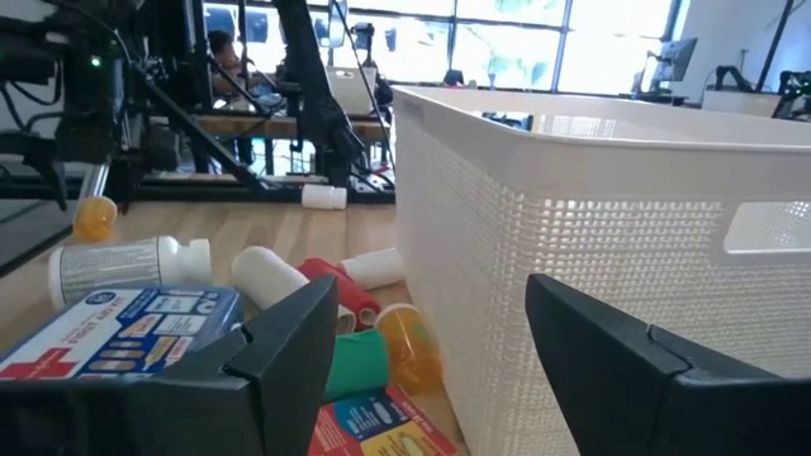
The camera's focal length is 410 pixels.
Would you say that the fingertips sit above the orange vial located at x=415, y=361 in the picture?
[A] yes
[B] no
A
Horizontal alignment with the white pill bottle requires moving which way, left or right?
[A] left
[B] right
A
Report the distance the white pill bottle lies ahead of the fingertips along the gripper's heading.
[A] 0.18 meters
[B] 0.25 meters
B
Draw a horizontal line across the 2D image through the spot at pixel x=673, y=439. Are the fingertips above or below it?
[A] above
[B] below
A
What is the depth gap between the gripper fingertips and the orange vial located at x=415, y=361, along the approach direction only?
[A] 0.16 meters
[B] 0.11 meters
A
